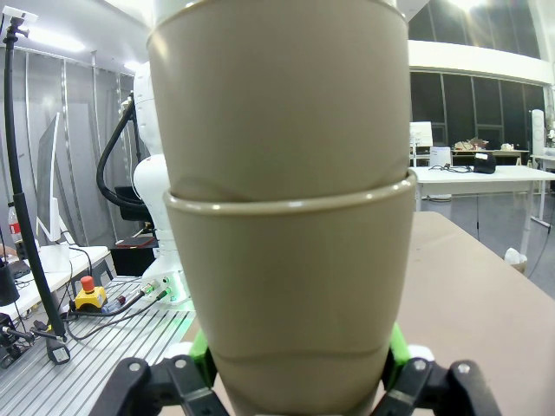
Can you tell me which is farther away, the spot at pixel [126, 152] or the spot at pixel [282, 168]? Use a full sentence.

For the spot at pixel [126, 152] versus the spot at pixel [282, 168], the deeper object is the spot at pixel [126, 152].

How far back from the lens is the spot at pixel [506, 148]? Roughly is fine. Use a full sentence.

The range from the camera to the spot at pixel [506, 148] is 17 feet.

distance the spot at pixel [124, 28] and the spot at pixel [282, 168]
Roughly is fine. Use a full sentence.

The 3D distance between the spot at pixel [124, 28] and the spot at pixel [282, 168] comes to 14 feet.

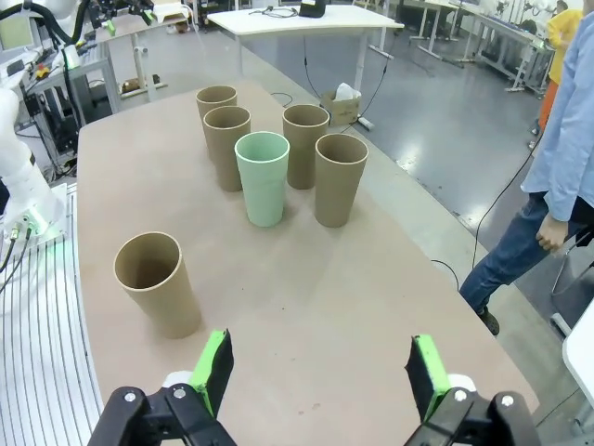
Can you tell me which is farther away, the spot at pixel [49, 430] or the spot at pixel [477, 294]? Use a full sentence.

For the spot at pixel [49, 430] versus the spot at pixel [477, 294], the deeper object is the spot at pixel [477, 294].

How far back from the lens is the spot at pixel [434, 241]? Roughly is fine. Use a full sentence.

The range from the camera to the spot at pixel [434, 241] is 6 feet.

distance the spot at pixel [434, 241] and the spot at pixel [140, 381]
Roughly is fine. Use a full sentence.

The 3D distance between the spot at pixel [434, 241] and the spot at pixel [140, 381] comes to 6 feet.

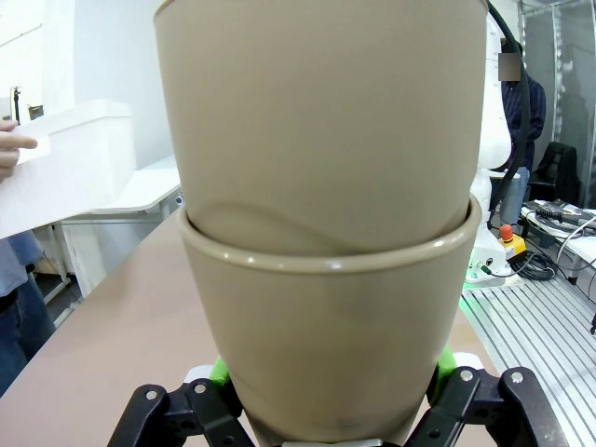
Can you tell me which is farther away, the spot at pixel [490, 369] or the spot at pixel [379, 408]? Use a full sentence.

For the spot at pixel [490, 369] versus the spot at pixel [379, 408], the deeper object is the spot at pixel [490, 369].

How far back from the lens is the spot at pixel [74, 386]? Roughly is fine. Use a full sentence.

The range from the camera to the spot at pixel [74, 386] is 1 foot.

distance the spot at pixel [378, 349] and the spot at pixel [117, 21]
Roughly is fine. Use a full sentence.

The 3D distance between the spot at pixel [378, 349] and the spot at pixel [117, 21] comes to 9 feet.

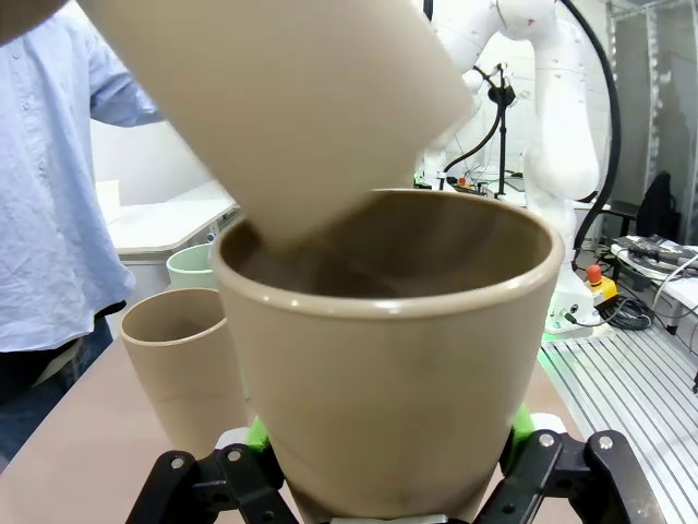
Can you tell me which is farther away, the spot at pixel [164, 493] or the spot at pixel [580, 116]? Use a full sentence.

For the spot at pixel [164, 493] versus the spot at pixel [580, 116], the deeper object is the spot at pixel [580, 116].

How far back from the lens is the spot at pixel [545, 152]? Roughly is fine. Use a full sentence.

The range from the camera to the spot at pixel [545, 152] is 2 feet.

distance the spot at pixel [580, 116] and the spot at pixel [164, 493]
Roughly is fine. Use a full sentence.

The 3D distance between the spot at pixel [580, 116] and the spot at pixel [164, 493] comes to 3 feet.

